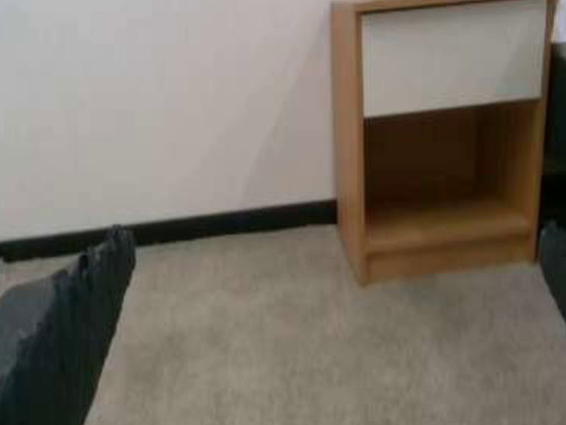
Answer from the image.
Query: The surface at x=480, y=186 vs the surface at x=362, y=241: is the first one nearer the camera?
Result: nope
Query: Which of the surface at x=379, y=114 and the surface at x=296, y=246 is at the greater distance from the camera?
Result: surface at x=296, y=246
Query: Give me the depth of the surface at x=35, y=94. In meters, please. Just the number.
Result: 1.195
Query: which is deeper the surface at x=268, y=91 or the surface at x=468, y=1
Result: surface at x=268, y=91
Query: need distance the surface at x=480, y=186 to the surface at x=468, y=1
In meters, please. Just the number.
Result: 0.409
